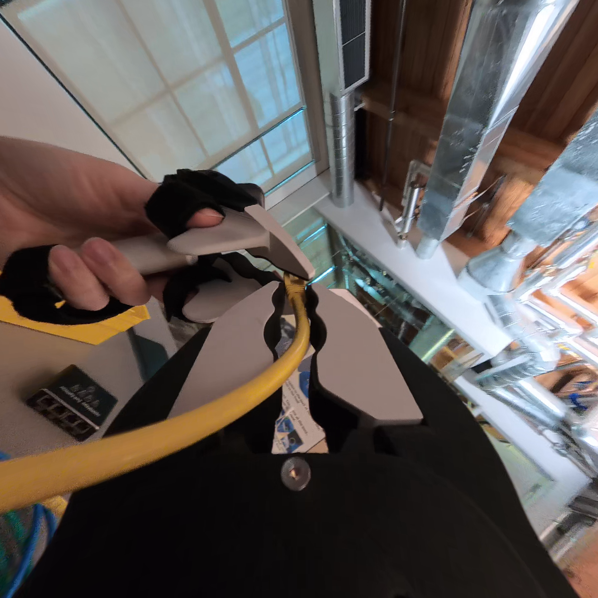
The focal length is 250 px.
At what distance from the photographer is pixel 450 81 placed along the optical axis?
2205mm

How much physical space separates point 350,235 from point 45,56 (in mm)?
3107

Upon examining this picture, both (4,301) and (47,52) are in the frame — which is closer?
(4,301)

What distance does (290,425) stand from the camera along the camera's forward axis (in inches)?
17.50

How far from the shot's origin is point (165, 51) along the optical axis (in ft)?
6.869

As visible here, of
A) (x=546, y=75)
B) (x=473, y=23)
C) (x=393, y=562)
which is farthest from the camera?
(x=546, y=75)

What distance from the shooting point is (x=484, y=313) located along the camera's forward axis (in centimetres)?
261.8

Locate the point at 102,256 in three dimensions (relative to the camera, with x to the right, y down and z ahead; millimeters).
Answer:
(-101, -22, 129)

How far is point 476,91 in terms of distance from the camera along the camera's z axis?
4.853 ft

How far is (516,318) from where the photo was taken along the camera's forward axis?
7.610ft

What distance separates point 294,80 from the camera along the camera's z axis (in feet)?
9.236

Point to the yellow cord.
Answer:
[299, 326]

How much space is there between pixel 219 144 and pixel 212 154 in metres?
0.133

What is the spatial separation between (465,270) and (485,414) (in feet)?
6.799

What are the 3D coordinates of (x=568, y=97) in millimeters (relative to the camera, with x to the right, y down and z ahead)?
(1821, -1360, 1697)

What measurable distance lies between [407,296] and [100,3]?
4.160m

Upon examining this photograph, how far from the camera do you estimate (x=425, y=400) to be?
0.069 metres

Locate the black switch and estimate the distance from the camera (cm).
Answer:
[71, 407], 31.1 cm

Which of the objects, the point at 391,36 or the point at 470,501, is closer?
the point at 470,501
